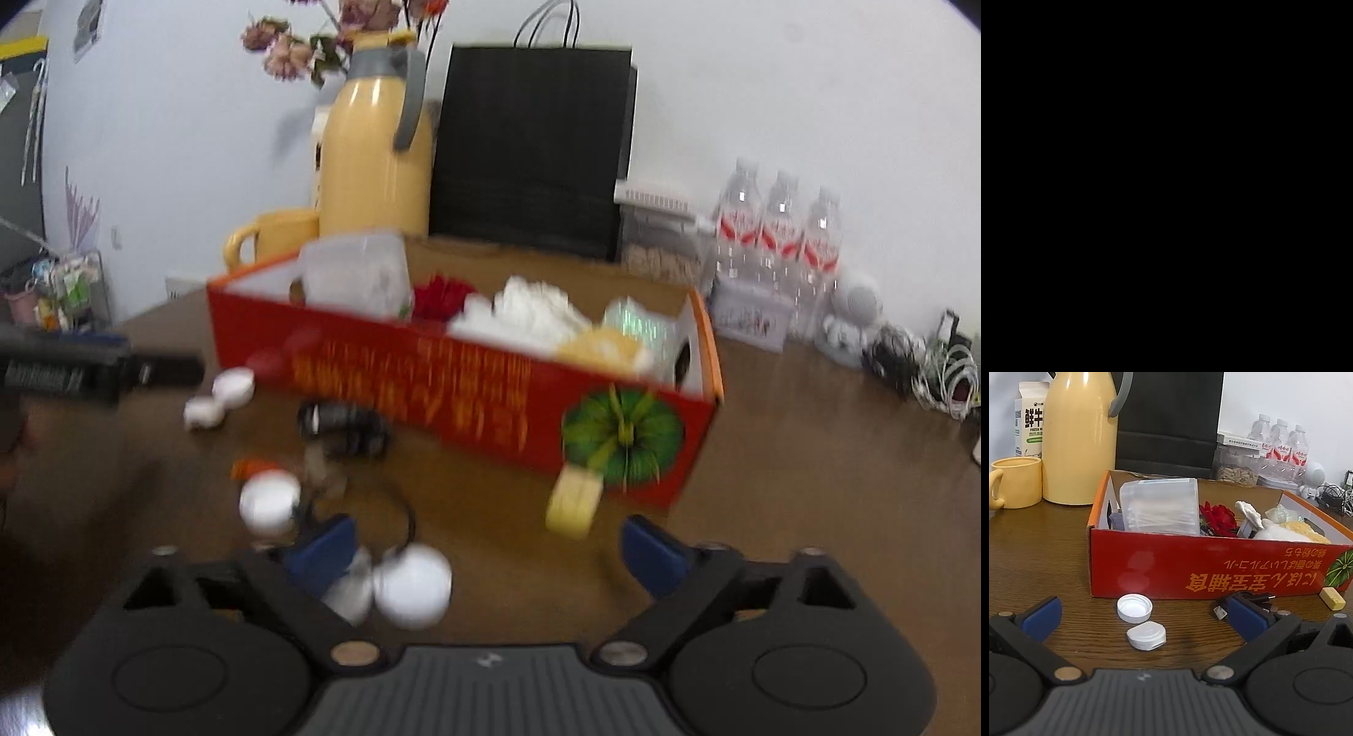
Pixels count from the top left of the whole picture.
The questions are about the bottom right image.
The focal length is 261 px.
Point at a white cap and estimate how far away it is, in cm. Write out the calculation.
Location: (1134, 608)
Edge pixels: (1116, 609), (1152, 609)
Span in pixels = 1152 - 1116 = 36 px
Physical span ≈ 3.0 cm
Distance = focal length * physical span / span in pixels = 261 * 3.0 / 36 = 21.8 cm
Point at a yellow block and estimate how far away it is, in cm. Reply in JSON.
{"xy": [1332, 599], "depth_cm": 23.6}
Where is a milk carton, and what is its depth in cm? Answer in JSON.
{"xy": [1030, 419], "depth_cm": 45.2}
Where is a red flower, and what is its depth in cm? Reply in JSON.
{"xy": [1218, 517], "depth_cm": 31.7}
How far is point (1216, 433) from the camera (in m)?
0.542
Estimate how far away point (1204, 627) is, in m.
0.212
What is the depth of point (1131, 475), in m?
0.412
